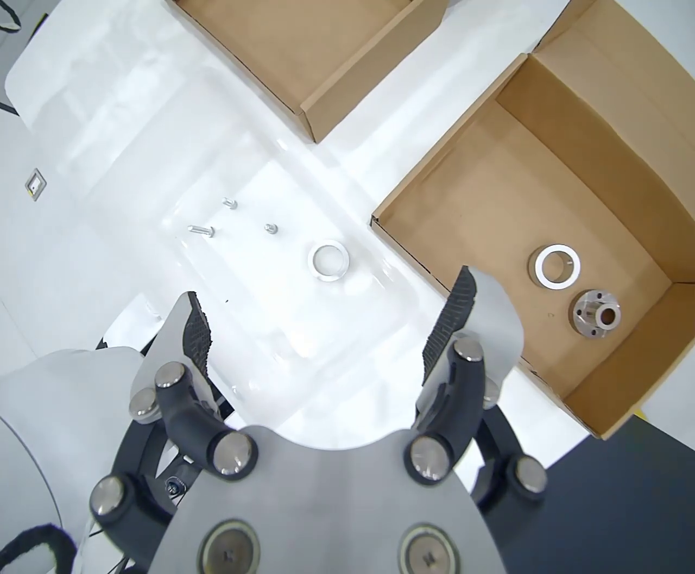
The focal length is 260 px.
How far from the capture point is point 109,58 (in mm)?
340

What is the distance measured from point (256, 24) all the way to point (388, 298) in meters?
0.39

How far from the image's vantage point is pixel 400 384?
1.054 feet

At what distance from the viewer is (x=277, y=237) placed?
328 millimetres

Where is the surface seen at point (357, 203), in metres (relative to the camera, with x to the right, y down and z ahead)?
(0.026, -0.091, 0.313)

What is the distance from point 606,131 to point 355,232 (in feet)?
0.88

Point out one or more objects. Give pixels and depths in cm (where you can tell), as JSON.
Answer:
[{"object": "flanged hub", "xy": [596, 314], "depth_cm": 26.4}, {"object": "silver ring", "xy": [327, 262]}]

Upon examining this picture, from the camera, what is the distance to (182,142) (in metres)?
0.34

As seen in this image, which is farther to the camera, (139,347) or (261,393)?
(139,347)

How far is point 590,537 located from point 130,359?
1.12 metres

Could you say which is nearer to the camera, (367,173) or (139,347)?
(367,173)

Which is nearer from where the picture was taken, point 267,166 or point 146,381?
point 146,381

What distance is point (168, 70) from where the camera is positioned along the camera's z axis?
332mm

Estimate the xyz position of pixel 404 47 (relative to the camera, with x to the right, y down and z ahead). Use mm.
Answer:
(79, -262, 277)

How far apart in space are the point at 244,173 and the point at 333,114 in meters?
0.13

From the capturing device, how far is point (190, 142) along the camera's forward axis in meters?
0.33

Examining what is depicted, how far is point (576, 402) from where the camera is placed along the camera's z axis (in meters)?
0.28

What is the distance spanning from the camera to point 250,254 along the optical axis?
333 mm
